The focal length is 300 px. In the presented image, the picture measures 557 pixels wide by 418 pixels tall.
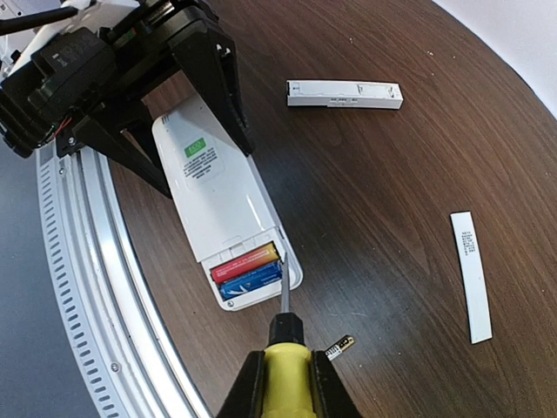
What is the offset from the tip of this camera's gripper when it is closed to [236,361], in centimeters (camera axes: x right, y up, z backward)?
(-4.7, -9.7, -16.8)

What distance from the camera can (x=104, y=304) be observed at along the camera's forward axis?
0.278 metres

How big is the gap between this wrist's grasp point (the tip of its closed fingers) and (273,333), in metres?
0.013

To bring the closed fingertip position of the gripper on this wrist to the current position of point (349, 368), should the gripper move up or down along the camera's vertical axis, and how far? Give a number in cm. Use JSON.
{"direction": "down", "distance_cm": 10.3}

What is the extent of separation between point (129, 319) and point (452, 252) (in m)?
0.363

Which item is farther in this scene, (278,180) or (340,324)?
(278,180)

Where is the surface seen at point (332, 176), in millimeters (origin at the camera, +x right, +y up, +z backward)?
(55, 35, -329)

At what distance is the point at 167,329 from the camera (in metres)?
0.271

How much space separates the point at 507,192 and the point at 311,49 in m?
0.355

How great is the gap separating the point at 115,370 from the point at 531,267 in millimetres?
509

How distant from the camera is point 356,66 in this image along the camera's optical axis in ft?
1.297

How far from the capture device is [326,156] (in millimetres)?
339

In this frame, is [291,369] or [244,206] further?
[244,206]

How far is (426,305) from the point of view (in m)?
0.274

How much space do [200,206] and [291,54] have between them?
0.337 meters

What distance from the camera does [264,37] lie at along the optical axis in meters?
0.425

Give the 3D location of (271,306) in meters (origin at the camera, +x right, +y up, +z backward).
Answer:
(-0.011, -0.098, -0.279)

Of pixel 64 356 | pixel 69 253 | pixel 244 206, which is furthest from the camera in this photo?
pixel 69 253

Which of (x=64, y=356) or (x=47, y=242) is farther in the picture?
(x=47, y=242)

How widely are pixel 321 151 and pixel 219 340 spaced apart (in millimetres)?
237

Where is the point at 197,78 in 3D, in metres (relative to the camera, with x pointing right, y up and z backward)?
(-0.042, 0.063, -0.132)

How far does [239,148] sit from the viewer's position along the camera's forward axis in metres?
0.164

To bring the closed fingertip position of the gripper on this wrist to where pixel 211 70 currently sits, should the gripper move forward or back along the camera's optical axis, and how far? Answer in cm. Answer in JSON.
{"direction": "forward", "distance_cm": 4.0}

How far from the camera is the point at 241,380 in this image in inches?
2.72

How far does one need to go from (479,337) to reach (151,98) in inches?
20.57

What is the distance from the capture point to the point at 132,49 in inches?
4.78

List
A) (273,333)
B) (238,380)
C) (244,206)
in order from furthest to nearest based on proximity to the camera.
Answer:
(244,206) → (273,333) → (238,380)
